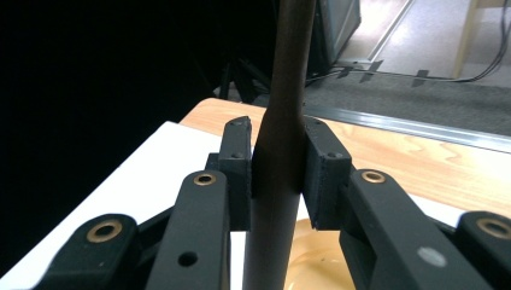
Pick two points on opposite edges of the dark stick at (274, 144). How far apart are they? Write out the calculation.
True size ≈ 1.6 cm
Opposite edges: (257, 143), (304, 146)
Apparent size = √((304 − 257)² + (146 − 143)²) = 47 px
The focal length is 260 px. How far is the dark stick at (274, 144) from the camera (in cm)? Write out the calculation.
Depth = focal length × true size / apparent size = 260 × 1.6 / 47 = 8.9 cm
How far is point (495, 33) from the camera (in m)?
1.376
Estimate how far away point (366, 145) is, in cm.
35.9
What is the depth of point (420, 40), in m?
1.548
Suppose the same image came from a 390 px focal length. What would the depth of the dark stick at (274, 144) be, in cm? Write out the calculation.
Depth = focal length × true size / apparent size = 390 × 1.6 / 47 = 13.3 cm
